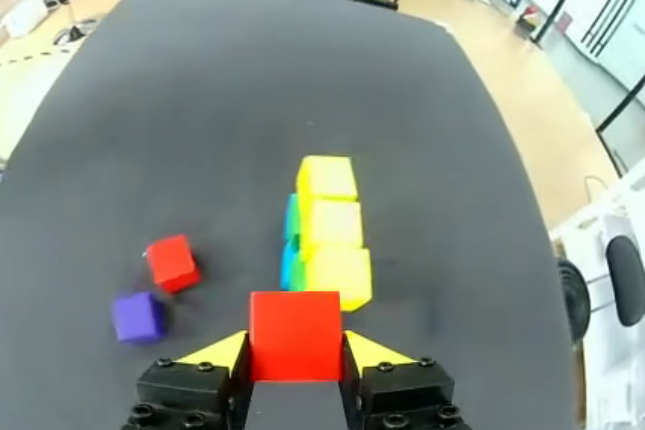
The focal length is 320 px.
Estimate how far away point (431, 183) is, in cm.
32.6
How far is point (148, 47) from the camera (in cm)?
36.1
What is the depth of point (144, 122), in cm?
30.0
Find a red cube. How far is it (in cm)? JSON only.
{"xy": [295, 335], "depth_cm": 10.0}
